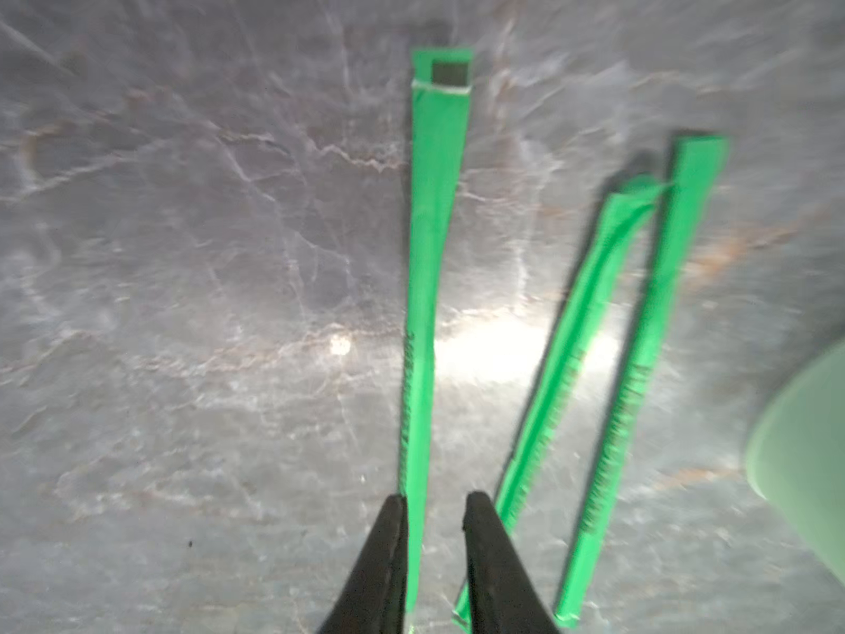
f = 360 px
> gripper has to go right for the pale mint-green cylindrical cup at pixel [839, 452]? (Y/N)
Y
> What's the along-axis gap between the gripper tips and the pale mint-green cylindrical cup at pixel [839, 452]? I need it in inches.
Estimated 1.0 in.
